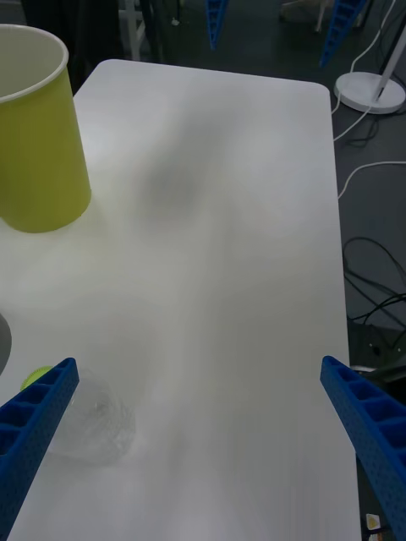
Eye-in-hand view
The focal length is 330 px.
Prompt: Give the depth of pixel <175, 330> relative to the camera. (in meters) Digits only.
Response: 0.46

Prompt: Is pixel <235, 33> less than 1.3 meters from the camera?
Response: no

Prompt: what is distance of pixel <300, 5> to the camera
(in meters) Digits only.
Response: 3.24

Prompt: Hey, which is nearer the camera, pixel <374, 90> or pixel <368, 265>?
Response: pixel <368, 265>

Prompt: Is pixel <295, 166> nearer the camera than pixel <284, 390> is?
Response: no

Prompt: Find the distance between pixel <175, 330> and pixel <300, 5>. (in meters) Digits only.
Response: 4.01

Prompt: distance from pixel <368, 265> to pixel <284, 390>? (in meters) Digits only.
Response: 1.26

